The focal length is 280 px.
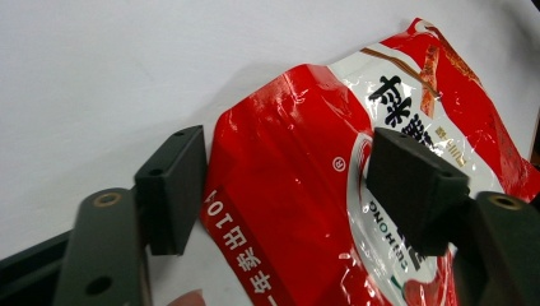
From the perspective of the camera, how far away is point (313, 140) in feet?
0.33

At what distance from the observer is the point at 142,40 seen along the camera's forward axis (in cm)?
11.2

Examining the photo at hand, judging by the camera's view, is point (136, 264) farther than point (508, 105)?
No

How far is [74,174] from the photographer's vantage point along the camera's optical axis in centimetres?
8.8

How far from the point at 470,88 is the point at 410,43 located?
0.159ft

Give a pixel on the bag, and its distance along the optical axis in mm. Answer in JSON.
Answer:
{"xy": [299, 120], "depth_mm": 100}

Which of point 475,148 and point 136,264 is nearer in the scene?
point 136,264

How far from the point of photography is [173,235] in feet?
0.23

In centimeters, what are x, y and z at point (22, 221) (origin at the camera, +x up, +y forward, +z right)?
(-2.0, 7.9, -7.2)

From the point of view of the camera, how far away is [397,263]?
10.2 cm

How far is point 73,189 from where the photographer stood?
0.09 meters

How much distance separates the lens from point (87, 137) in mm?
93

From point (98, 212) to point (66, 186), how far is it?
3.4 cm

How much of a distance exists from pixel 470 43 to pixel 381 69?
165 millimetres

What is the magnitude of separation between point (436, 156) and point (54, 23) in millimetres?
137

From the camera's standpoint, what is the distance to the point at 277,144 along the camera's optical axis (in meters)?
0.11

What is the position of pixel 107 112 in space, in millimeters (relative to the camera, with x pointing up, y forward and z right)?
(14, 98, -58)

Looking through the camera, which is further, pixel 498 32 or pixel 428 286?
pixel 498 32
